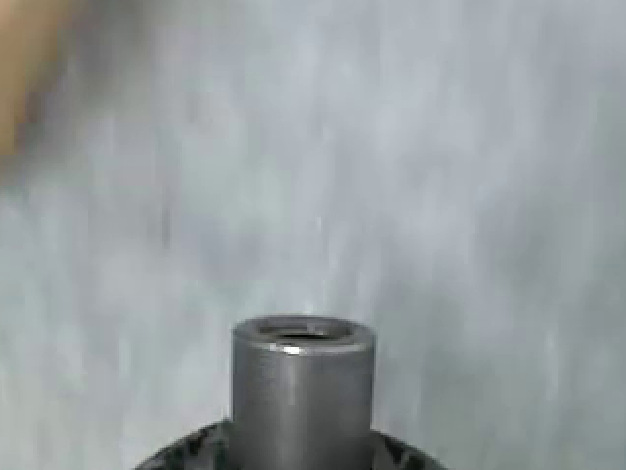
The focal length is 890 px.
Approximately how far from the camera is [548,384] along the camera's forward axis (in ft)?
0.574

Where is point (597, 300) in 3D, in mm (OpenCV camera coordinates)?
(59, 14, 182)

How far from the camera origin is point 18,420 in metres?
0.160

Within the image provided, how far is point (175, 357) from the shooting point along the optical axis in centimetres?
16.7

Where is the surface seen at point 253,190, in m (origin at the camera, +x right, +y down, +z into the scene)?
(-0.012, -0.009, 0.179)

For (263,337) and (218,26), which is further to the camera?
(218,26)

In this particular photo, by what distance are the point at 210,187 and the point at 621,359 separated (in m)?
0.090

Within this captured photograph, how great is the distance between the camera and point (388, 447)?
0.126m

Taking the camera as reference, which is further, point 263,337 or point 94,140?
point 94,140

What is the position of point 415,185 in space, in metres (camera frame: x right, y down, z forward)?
(0.021, -0.010, 0.185)

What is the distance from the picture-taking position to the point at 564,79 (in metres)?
0.199

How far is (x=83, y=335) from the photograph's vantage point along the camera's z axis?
0.166 metres

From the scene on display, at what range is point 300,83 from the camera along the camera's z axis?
189 millimetres

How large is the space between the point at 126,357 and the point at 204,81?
0.195ft

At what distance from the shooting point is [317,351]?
11.3 cm

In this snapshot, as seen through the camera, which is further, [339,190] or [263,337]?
[339,190]

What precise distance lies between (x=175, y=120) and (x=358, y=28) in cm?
4.5

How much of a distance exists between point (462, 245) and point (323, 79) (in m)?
0.046

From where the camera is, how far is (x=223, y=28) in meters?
0.191

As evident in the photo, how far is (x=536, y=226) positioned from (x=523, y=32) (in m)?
0.046

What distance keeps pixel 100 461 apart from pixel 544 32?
0.132m
